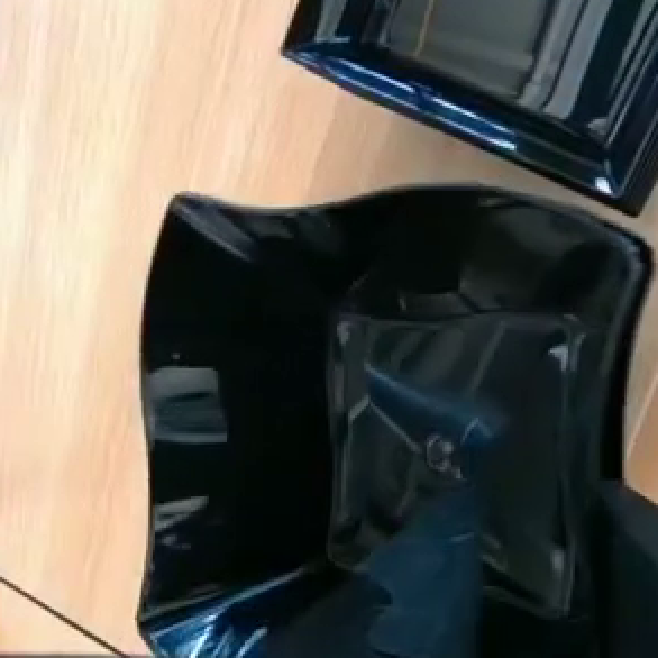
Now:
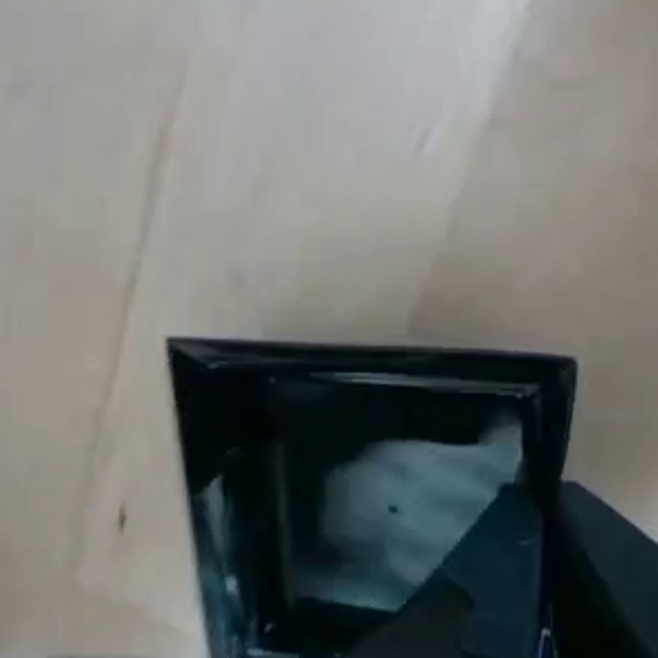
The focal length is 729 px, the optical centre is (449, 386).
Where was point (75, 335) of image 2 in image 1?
out of view
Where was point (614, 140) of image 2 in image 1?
out of view
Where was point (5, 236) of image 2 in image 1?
out of view
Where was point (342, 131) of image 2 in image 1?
out of view
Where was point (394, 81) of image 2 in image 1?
out of view
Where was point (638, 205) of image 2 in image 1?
out of view
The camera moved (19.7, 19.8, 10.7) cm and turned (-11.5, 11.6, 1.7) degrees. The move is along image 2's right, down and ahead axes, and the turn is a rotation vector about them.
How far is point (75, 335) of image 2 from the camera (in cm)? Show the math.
Match in image 1: out of view, so can't triangulate
Depth ≈ 11.8 cm
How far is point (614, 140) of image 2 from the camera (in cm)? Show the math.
Match in image 1: out of view, so can't triangulate
Depth ≈ 9.7 cm
